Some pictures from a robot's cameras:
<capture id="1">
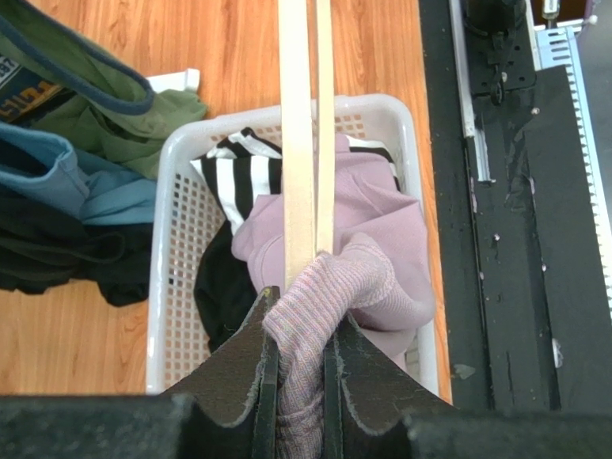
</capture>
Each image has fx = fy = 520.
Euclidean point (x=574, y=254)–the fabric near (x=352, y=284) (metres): 0.467
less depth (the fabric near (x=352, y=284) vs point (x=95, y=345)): fabric near (x=352, y=284)
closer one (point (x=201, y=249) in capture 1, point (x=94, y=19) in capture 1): point (x=201, y=249) in capture 1
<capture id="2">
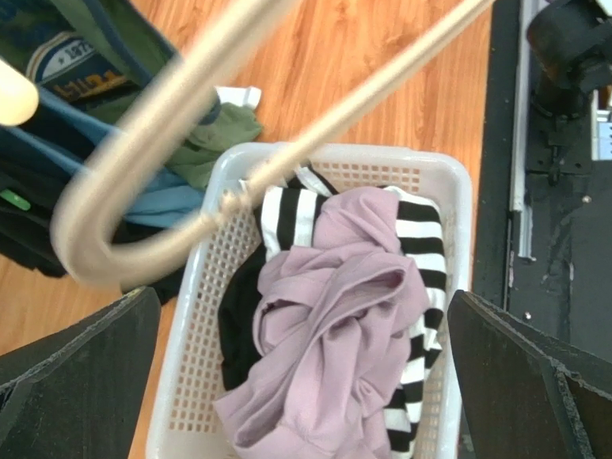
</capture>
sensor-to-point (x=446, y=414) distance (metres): 0.420
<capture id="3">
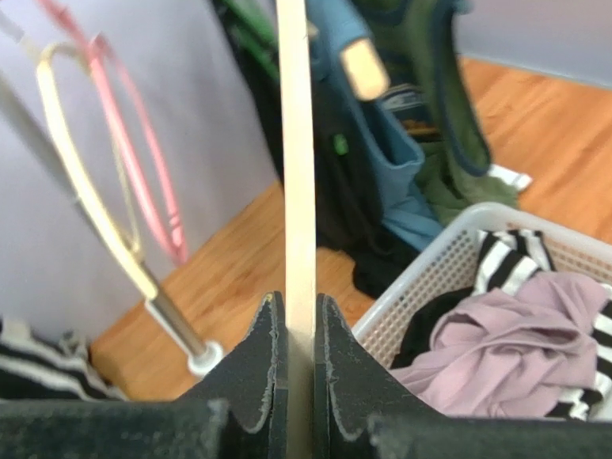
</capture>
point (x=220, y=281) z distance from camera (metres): 0.882
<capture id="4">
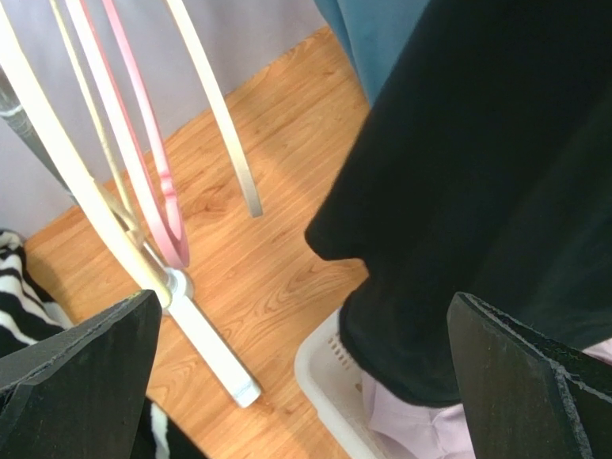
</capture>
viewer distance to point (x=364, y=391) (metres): 0.519
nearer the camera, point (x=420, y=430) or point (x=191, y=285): point (x=420, y=430)
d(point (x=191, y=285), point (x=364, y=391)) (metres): 0.278
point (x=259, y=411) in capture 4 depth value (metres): 0.590
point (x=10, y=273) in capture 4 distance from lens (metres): 0.606
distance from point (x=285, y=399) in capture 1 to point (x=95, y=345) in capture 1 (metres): 0.592
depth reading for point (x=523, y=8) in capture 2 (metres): 0.683
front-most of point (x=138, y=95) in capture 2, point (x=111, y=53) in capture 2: point (x=111, y=53) in capture 2
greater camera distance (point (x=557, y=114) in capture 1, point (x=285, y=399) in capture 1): point (x=557, y=114) in capture 1
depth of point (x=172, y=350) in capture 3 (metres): 0.819
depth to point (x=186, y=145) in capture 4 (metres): 0.790
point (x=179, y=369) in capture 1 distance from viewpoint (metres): 0.510
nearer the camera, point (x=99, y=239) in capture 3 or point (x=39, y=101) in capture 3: point (x=39, y=101) in capture 3
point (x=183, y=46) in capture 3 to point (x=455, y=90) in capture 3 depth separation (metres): 0.172
